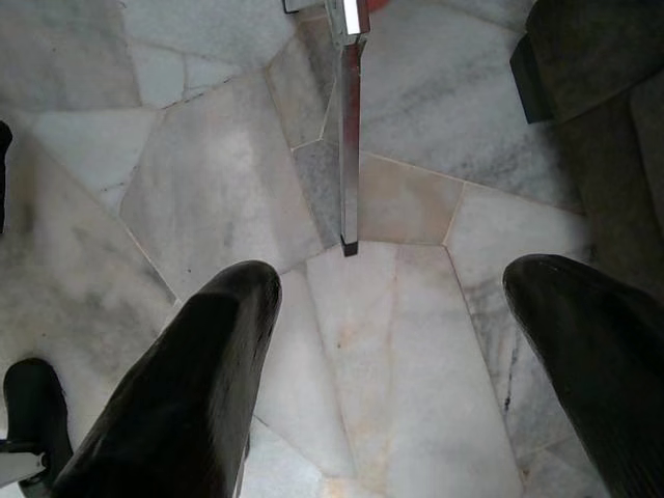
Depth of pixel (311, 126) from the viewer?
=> 64.2 cm
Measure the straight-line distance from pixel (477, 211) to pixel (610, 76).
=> 24.5 cm
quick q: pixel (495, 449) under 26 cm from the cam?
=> no
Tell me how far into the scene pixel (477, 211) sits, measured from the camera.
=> 66.3 cm
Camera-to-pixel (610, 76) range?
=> 49.0 cm
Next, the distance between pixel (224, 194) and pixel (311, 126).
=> 16.9 cm
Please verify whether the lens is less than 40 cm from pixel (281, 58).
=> no
